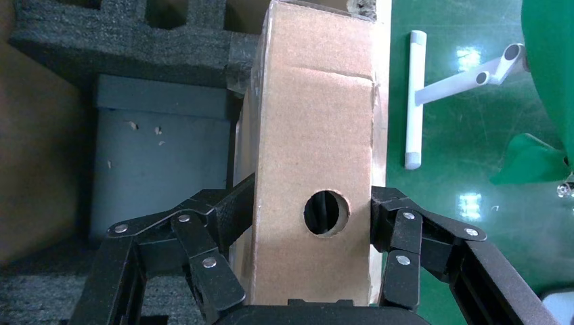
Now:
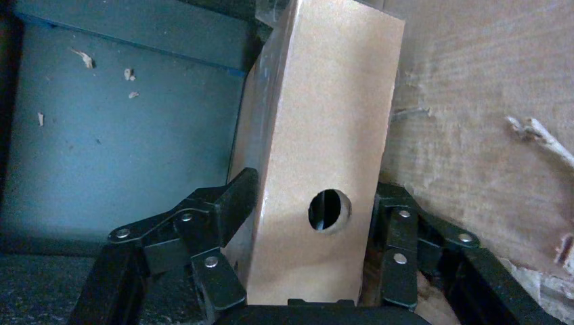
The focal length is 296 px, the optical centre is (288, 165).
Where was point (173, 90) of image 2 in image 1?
[186, 136]
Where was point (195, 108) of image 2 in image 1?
[201, 146]
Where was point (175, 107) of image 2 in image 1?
[188, 146]
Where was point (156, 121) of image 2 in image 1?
[177, 157]
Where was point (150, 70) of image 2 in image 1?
[170, 126]
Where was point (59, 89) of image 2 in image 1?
[119, 145]
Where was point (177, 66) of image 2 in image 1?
[186, 121]
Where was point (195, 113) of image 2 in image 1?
[201, 149]
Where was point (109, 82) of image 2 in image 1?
[147, 137]
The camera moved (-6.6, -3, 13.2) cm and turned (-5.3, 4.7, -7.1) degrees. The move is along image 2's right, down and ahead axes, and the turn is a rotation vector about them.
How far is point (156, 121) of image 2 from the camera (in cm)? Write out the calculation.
Same point in image 1: (177, 157)
Lens distortion: small
With the camera's turn undone = (177, 157) rotated by (5.3, -4.7, 7.1) degrees = (151, 113)
Parallax in y = 113 - 121 = -8 px, too small to triangulate
Depth ≈ 26.4 cm
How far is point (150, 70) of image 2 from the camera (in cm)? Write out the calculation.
Same point in image 1: (170, 126)
Lens distortion: small
With the camera's turn undone = (170, 126) rotated by (5.3, -4.7, 7.1) degrees = (146, 79)
Parallax in y = 79 - 70 = 9 px, too small to triangulate
Depth ≈ 25.4 cm
